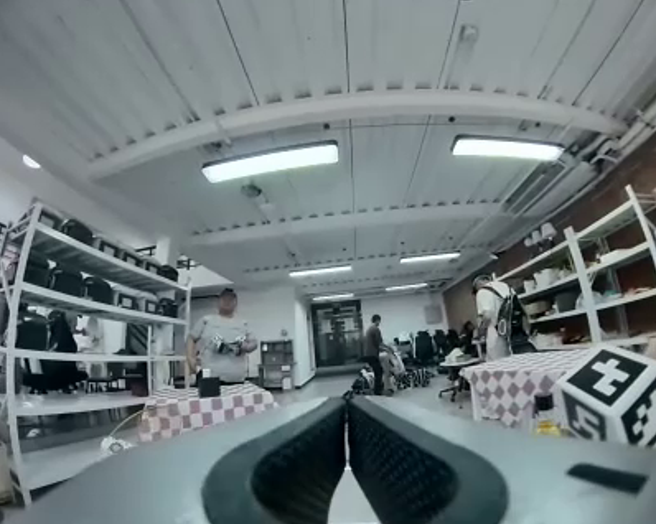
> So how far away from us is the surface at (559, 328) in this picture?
283.8 cm.
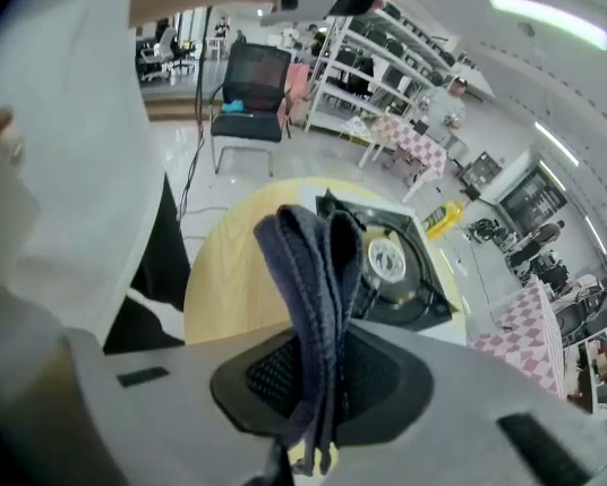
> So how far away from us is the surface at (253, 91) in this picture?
104.9 cm.
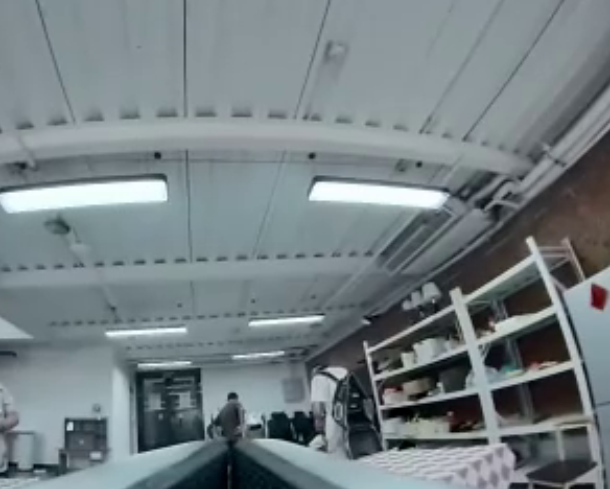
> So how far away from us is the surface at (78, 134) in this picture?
158.0 cm.
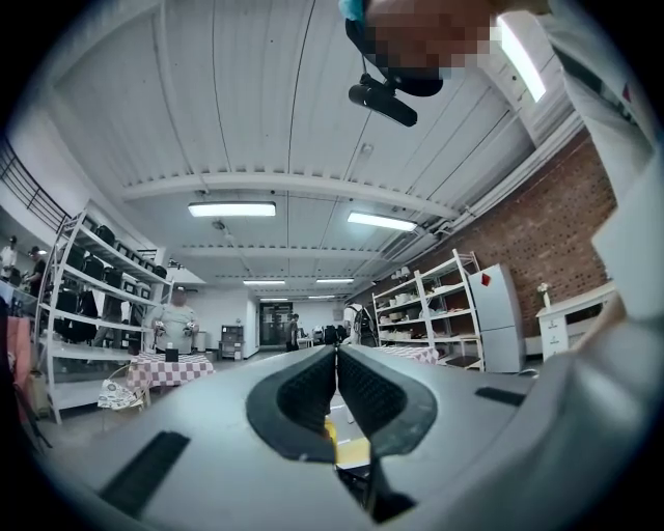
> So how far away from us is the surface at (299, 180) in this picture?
174.5 cm.
